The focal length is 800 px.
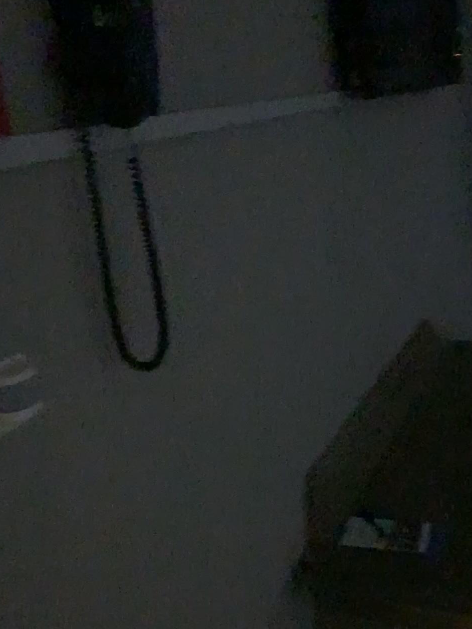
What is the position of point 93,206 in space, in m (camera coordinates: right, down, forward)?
(-0.18, -0.14, 1.03)

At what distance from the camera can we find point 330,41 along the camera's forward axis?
2.08 metres

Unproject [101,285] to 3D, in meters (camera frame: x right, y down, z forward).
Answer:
(-0.18, -0.04, 1.08)

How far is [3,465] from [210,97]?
0.82 metres

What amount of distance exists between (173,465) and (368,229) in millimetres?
1369

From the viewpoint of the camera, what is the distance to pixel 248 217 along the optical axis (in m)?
1.62

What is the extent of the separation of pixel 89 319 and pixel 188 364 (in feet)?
1.04

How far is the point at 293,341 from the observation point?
1852 mm

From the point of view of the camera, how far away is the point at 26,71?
3.19ft

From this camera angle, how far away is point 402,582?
160 centimetres

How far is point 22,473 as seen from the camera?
0.93 m

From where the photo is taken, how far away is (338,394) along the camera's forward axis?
2162mm

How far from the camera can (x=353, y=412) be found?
228cm

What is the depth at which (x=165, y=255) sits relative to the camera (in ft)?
4.16

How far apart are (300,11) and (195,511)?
3.92 ft

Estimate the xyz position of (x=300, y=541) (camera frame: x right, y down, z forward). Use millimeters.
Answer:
(150, 525, 1831)

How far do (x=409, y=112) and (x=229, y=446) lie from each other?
1.96m
